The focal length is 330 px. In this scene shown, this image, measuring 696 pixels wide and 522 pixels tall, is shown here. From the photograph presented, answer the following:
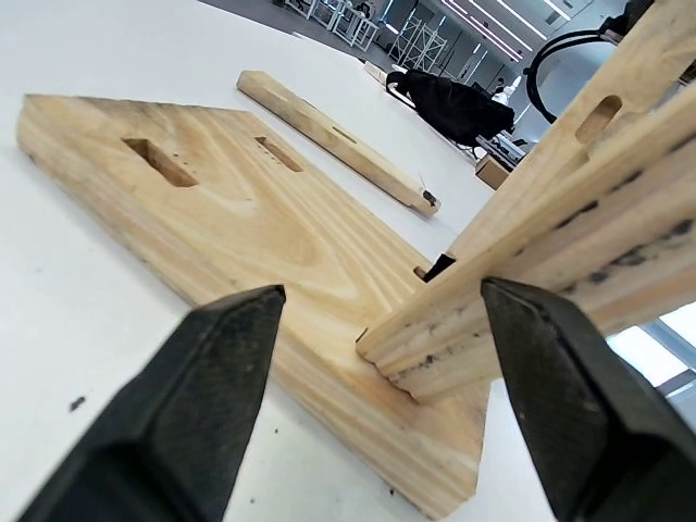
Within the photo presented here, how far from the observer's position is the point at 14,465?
0.276 ft

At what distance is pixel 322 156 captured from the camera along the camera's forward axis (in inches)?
13.25

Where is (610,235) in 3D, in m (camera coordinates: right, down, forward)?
(0.059, -0.010, 0.079)

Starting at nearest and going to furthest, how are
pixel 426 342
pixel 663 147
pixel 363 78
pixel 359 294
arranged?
pixel 663 147 → pixel 426 342 → pixel 359 294 → pixel 363 78

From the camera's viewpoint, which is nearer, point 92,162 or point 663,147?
point 663,147

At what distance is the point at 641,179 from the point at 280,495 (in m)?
0.133

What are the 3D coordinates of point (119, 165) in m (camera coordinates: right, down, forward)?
(-0.101, -0.047, 0.137)

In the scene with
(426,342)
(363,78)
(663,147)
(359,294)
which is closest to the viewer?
(663,147)

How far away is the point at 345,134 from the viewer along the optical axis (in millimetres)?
356

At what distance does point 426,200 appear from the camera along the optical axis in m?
0.371

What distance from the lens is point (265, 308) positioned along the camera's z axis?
8.6 cm

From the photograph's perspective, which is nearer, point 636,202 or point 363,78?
point 636,202

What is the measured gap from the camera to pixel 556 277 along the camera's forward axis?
0.090m

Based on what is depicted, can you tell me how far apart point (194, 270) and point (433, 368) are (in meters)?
0.099

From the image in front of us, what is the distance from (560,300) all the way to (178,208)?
0.140 metres

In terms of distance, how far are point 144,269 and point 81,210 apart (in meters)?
0.037

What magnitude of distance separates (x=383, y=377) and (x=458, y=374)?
0.094 feet

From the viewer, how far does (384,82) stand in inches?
36.97

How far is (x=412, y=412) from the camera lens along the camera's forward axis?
4.88 inches

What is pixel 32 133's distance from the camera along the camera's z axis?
14.0cm

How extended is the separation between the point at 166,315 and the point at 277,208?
7.8cm

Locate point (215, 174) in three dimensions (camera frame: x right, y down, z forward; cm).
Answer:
(-7.5, -5.3, 16.9)

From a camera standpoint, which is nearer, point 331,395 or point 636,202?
point 636,202
